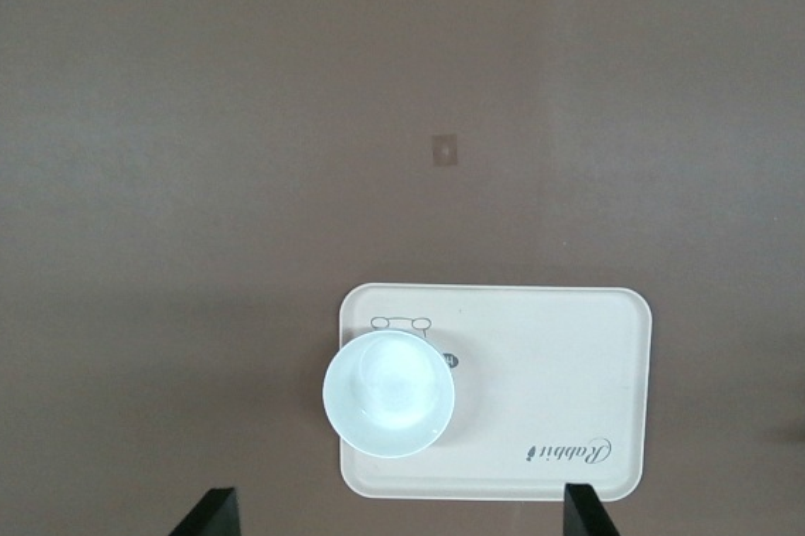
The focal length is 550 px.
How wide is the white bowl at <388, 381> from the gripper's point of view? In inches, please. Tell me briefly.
The physical width of the white bowl at <388, 381> comes out to 4.6 inches.
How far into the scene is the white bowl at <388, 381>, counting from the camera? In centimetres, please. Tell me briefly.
The white bowl at <388, 381> has a depth from the camera of 53.5 centimetres.
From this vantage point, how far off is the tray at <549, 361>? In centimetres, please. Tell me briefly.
The estimated depth of the tray at <549, 361> from the camera is 54.8 centimetres.
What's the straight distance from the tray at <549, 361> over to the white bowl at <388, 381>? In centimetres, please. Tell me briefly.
Going straight from the tray at <549, 361> to the white bowl at <388, 381> covers 16.1 centimetres.
